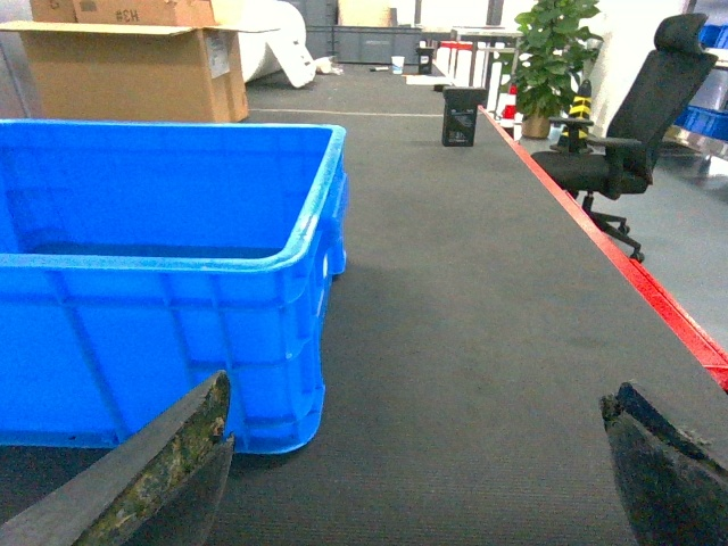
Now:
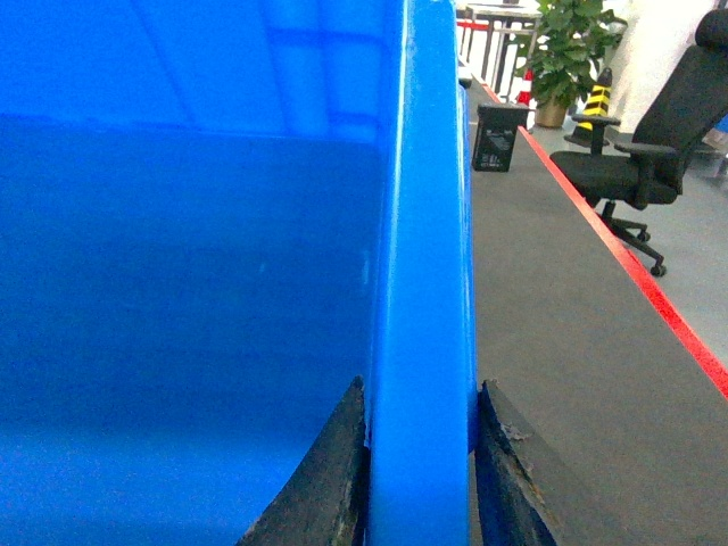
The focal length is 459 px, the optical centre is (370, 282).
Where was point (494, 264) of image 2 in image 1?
[449, 203]
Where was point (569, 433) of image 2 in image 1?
[491, 291]
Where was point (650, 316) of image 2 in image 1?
[574, 231]
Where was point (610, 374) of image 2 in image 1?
[532, 262]
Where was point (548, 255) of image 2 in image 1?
[497, 197]
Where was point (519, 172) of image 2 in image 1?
[482, 146]
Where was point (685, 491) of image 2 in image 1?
[573, 318]
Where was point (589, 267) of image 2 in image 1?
[530, 204]
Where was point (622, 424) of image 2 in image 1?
[535, 287]
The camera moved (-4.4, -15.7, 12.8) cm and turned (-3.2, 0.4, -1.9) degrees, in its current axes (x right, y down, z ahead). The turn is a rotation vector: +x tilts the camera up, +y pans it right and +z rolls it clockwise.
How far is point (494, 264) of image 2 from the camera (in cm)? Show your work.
Same point in image 1: (449, 203)
Lens distortion: small
With the camera's turn undone = (449, 203) rotated by (3.2, -0.4, 1.9) degrees = (450, 179)
Shift in y = 179 − 264 = -85 px
Pixels from centre = 179 − 282 = -103 px
Depth = (focal length × move down − pixels from centre × move ahead) / shift = (459 × (-15.7) − (-103) × 12.8) / (-85) = (-7206.3 − (-1318.4)) / (-85) = -5887.9 / (-85) = 69.3 cm
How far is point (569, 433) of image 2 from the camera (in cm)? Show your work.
Same point in image 1: (491, 291)
Lens distortion: small
With the camera's turn undone = (491, 291) rotated by (3.2, -0.4, 1.9) degrees = (488, 269)
Shift in y = 269 − 433 = -164 px
Pixels from centre = 269 − 282 = -13 px
Depth = (focal length × move down − pixels from centre × move ahead) / shift = (459 × (-15.7) − (-13) × 12.8) / (-164) = (-7206.3 − (-166.4)) / (-164) = -7039.9 / (-164) = 42.9 cm
